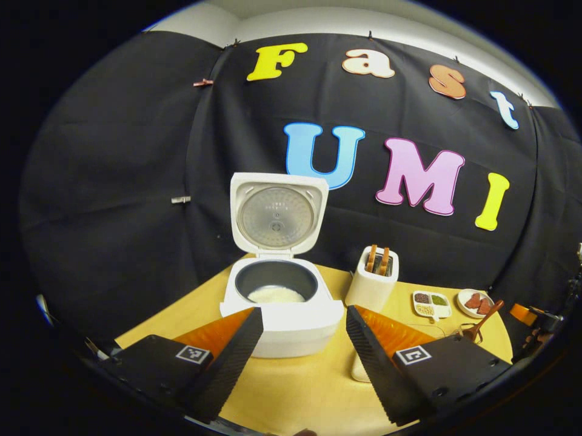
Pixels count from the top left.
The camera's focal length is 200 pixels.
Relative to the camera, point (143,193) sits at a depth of 0.66 meters.
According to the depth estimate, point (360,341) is 0.10 meters from the camera.
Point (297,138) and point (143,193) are 0.72 meters apart.
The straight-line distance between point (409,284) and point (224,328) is 0.77 meters.
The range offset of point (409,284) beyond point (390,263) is 0.10 meters.
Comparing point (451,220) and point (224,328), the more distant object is point (451,220).
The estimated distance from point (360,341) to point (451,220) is 0.80 meters.
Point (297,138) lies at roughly 0.74 meters from the camera.
